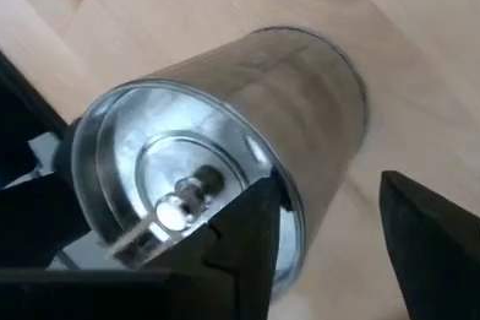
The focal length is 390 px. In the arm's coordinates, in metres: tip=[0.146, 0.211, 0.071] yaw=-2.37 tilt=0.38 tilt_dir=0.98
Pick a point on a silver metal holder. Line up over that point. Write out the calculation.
Silver metal holder: at (228, 162)
Going straight down, the gripper lands at: (380, 90)
Offset right in the picture ≈ -0.028 m
Offset up in the picture ≈ 0.005 m, ignoring height (the point only appears below the landing spot because of the viewpoint)
Picture right, in the arm's axes = (cos(yaw), sin(yaw)) = (cos(-2.37), sin(-2.37)) = (-0.717, -0.697)
Picture up, in the arm's axes = (-sin(yaw), cos(yaw)) = (0.697, -0.717)
Move = offset right × picture right + offset up × picture up = -0.028 × (-0.717, -0.697) + 0.005 × (0.697, -0.717) = (0.024, 0.016) m
Goal = tip + move = (0.146, 0.211) + (0.024, 0.016) = (0.170, 0.227) m
Distance to move = √(0.024² + 0.016²) = 0.029 m
Already lined up (within 0.02 m)? 0.029 ≥ 0.02, so no
